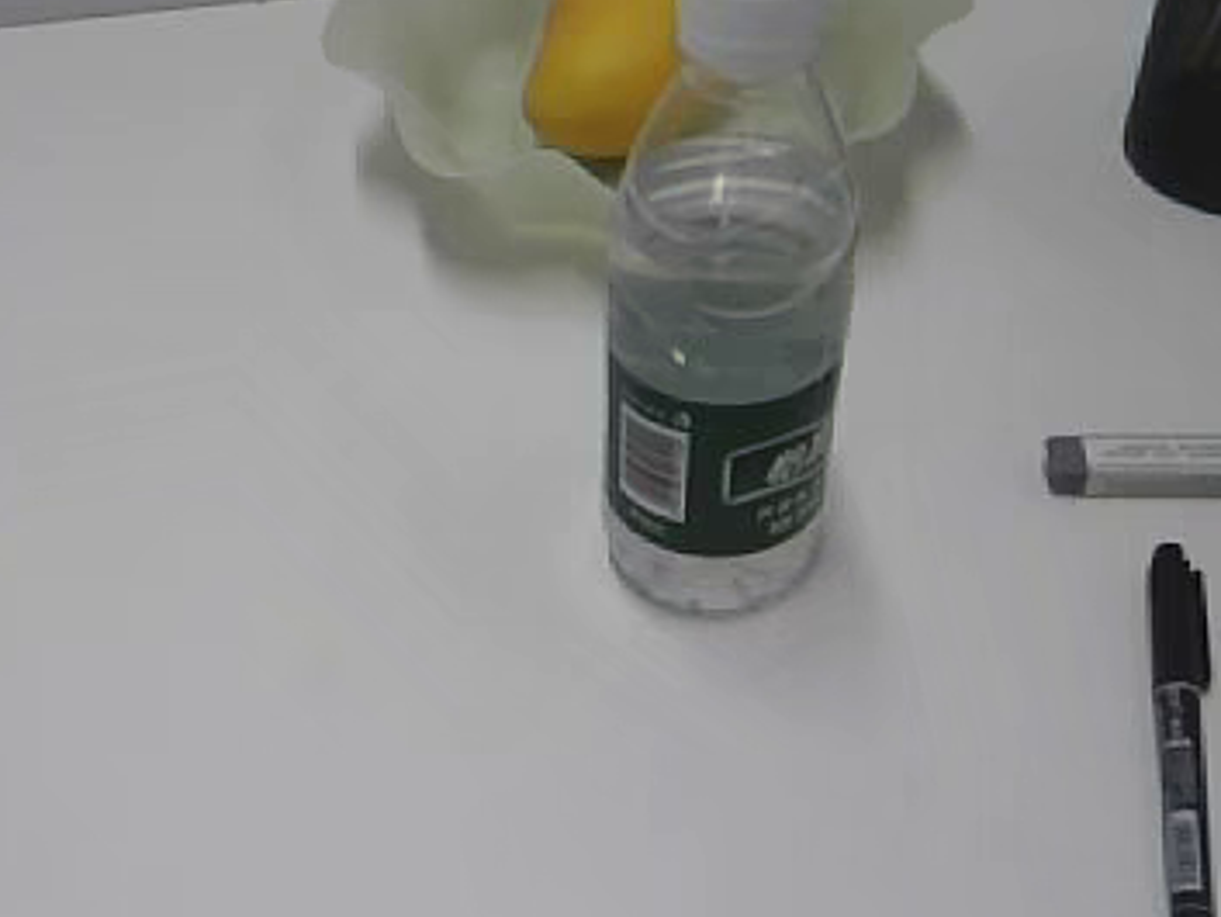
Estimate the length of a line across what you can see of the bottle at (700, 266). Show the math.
Physical size ≈ 5.4 cm
Opposite edges: (609, 260), (851, 276)
Apparent size = sqrt((851 - 609)^2 + (276 - 260)^2) = 243 px
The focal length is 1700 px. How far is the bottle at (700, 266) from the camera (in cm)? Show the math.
Distance from the camera = focal length * physical size / apparent size = 1700 * 5.4 / 243 = 37.8 cm
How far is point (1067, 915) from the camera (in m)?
0.389
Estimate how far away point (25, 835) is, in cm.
42.4
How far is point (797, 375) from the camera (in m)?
0.395
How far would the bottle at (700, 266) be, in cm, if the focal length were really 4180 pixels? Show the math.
Distance from the camera = focal length * physical size / apparent size = 4180 * 5.4 / 243 = 92.9 cm
